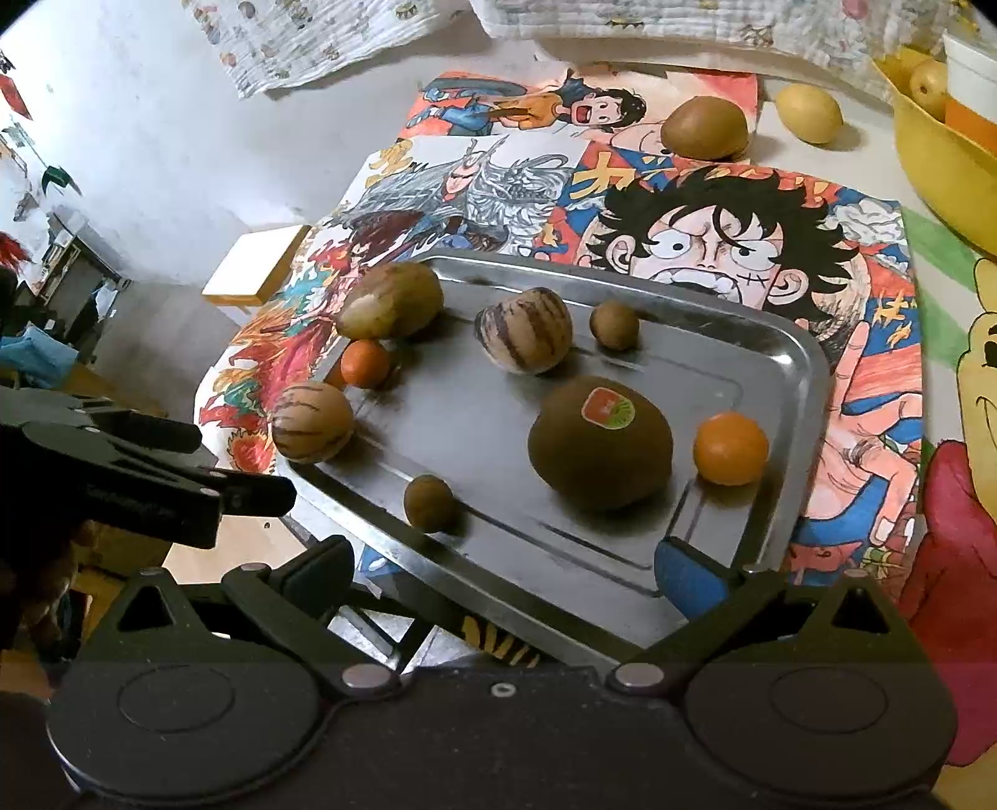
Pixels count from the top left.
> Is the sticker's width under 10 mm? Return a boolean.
false
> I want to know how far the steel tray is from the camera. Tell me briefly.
About 206 mm.
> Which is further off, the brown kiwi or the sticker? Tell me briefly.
It's the brown kiwi.
